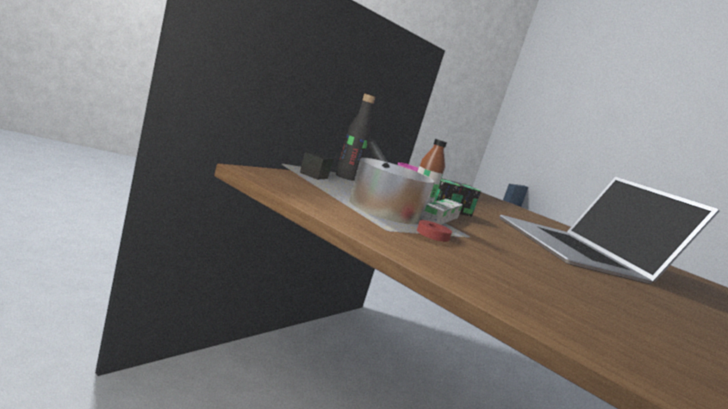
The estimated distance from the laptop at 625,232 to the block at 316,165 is 0.8 metres.
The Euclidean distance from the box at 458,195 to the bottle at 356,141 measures 0.3 metres.
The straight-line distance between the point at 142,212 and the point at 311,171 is 0.5 metres.
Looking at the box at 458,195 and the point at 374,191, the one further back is the box at 458,195.
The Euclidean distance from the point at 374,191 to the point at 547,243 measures 0.5 metres.
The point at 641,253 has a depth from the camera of 1.2 metres.
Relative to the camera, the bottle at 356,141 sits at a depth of 1.3 metres.
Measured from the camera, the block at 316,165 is 1.2 metres away.
